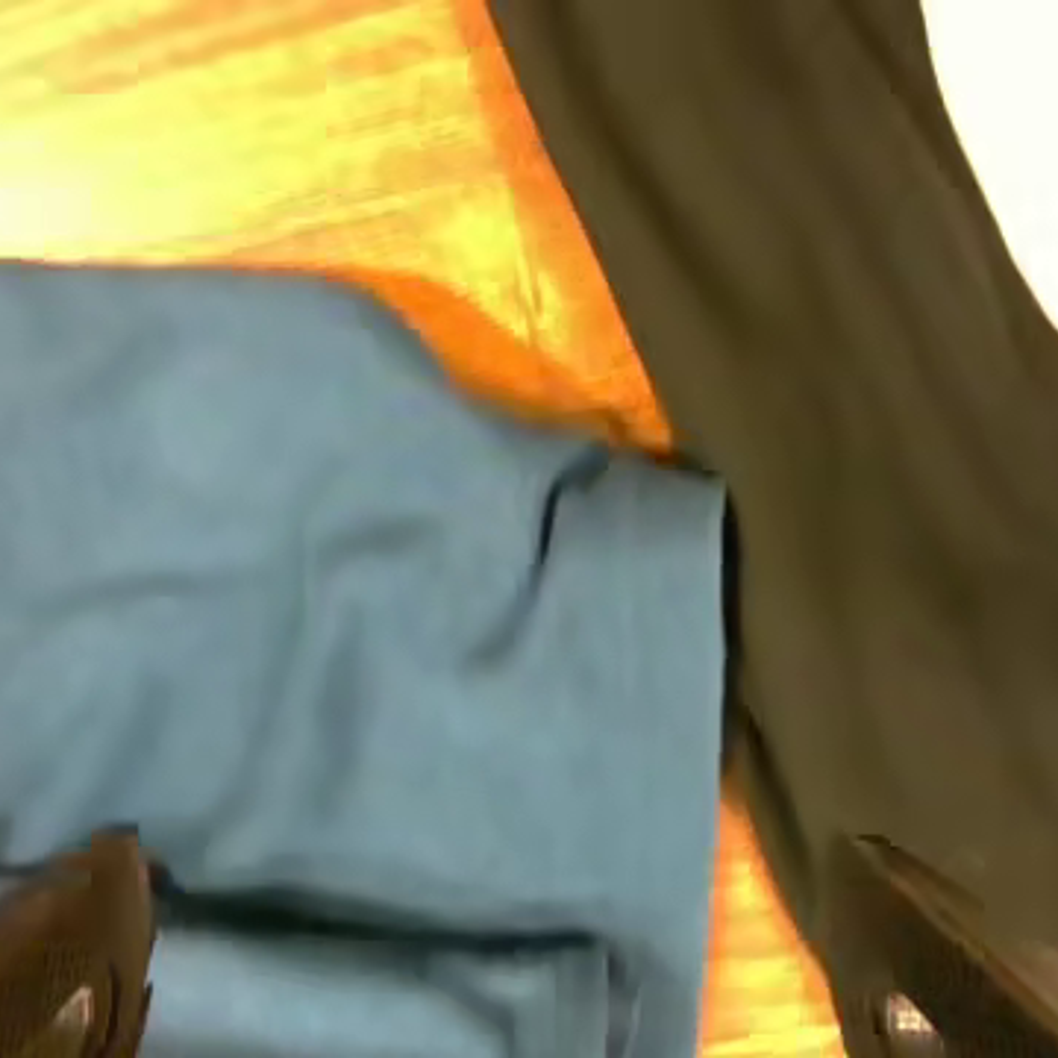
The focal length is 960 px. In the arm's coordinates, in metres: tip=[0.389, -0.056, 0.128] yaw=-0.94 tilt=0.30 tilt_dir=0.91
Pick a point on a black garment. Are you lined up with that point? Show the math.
Black garment: at (1006, 703)
Spot straight below the gripper: (556, 593)
Gap right in the image ≈ 0.101 m
Gap up in the image ≈ -0.021 m
Image right, in the arm's axes = (cos(yaw), sin(yaw)) = (cos(-0.94), sin(-0.94)) = (0.590, -0.808)
Image up, in the arm's axes = (-sin(yaw), cos(yaw)) = (0.808, 0.590)
Move = gap right × image right + gap up × image up = 0.101 × (0.590, -0.808) + (-0.021) × (0.808, 0.590) = (0.043, -0.094) m
Target = tip + move = (0.389, -0.056) + (0.043, -0.094) = (0.432, -0.150) m
Length of the move = √(0.043² + (-0.094)²) = 0.103 m
Lined up (within 0.02 m)? 0.103 ≥ 0.02, so no
